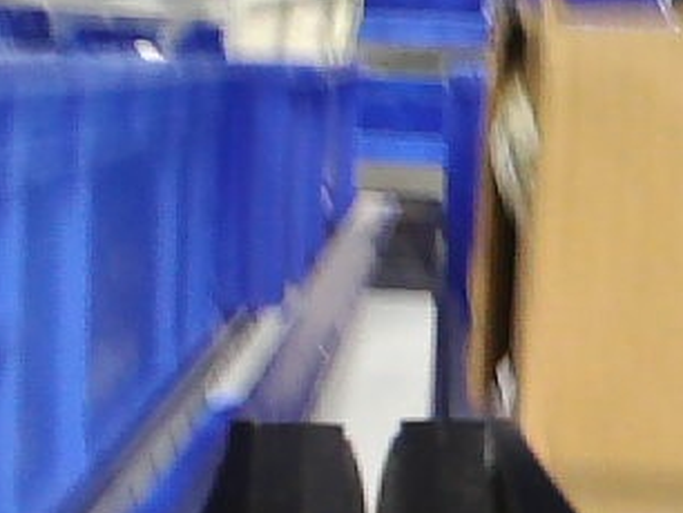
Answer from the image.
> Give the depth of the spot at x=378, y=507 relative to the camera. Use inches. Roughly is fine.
Approximately 4 in.
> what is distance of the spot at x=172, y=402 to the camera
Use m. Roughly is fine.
It's 0.55 m away.
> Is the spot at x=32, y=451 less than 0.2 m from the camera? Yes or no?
No
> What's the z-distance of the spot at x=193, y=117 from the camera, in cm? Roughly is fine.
It's roughly 59 cm from the lens.
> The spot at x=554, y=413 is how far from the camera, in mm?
I'd estimate 373 mm.
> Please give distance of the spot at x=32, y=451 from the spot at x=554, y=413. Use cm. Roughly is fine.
Around 18 cm, point to point.
